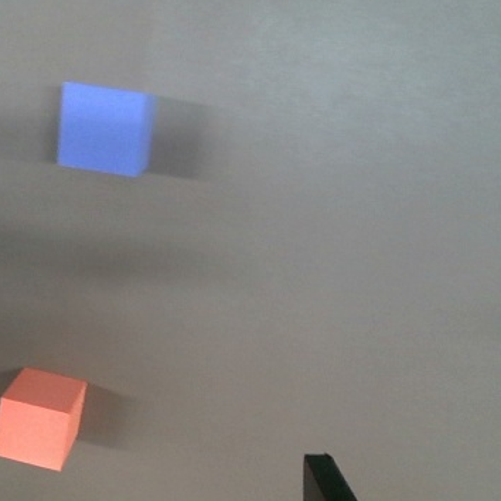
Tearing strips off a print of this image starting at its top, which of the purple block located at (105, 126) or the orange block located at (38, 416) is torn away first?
The purple block
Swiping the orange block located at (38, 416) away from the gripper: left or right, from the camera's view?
Left
